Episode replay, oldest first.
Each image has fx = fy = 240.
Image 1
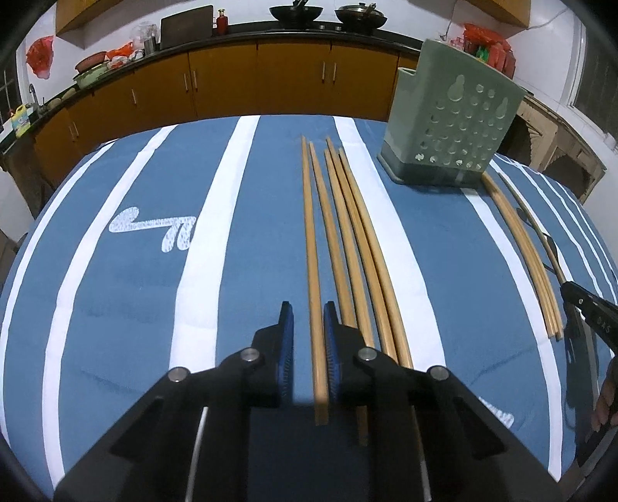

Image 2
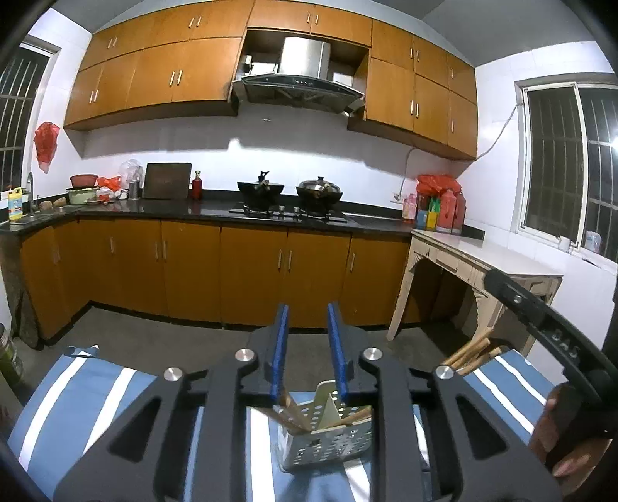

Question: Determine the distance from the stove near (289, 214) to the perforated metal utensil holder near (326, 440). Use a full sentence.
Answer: The stove near (289, 214) and the perforated metal utensil holder near (326, 440) are 53.1 inches apart.

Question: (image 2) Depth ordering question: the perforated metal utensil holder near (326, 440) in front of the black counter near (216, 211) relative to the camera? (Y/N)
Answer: Y

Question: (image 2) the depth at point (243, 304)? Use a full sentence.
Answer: Point (243, 304) appears at a camera distance of 57.2 inches.

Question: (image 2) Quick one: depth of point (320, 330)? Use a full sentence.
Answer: The image puts point (320, 330) at a depth of 64.8 inches.

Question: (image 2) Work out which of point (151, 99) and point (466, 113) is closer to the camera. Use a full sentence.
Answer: The nearer to the camera, of point (151, 99) and point (466, 113), is point (151, 99).

